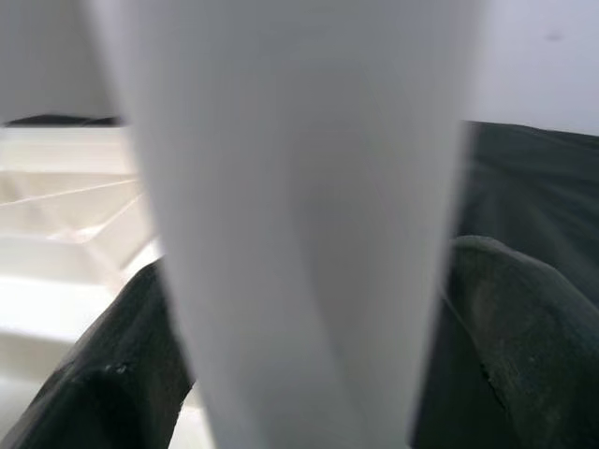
[request] What's the z-distance of the spot at pixel [516, 374] from the camera, in inches? Roughly is fine. Reply in plain English.
[reply] 3 inches, roughly.
[request] How far is the spot at pixel [149, 283] from where the picture was taken, in inches? Roughly is fine. Reply in plain English.
[reply] Approximately 3 inches.
[request] How far is the spot at pixel [531, 329] from the spot at pixel [141, 315], in inches? Roughly is fine. Reply in plain English.
[reply] approx 3 inches
[request] Which one's further back, the spot at pixel [65, 210] or the spot at pixel [141, 315]? Reply in plain English.
[reply] Probably the spot at pixel [65, 210].
[request] How far is the spot at pixel [65, 210] away from the spot at pixel [552, 310], in inches? Roughly is fine. Reply in plain English.
[reply] Somewhere around 15 inches.
[request] How far apart, point to point, are the spot at pixel [149, 283] and the spot at pixel [526, 344], in inches? Roughly is fine. Reply in plain English.
[reply] I'd say 3 inches.
